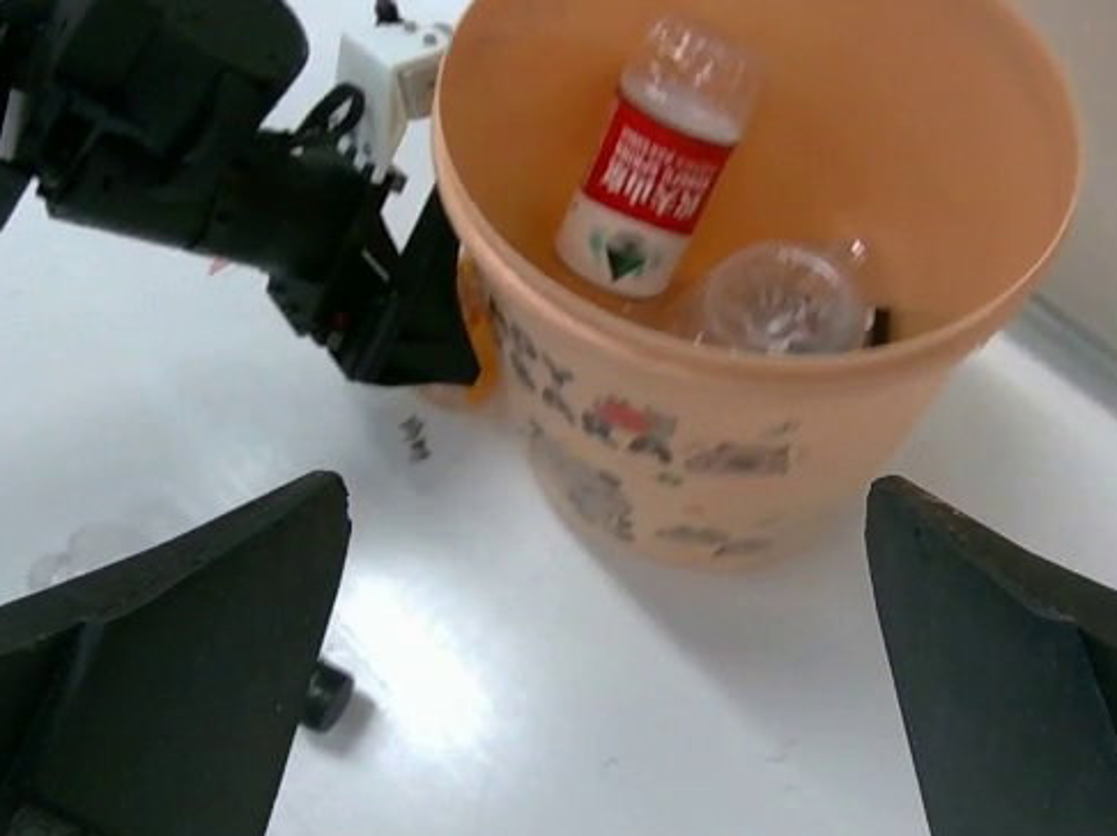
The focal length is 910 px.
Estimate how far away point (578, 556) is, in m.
0.488
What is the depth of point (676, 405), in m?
0.304
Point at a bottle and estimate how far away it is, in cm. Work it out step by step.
Location: (688, 93)
Opposite edges: (594, 284), (714, 38)
Apparent span = sqrt((714 - 594)**2 + (284 - 38)**2) = 274 px
Real span ~ 12.7 cm
Distance from the camera = focal length * real span / apparent span = 910 * 12.7 / 274 = 42.2 cm
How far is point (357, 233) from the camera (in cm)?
39.9
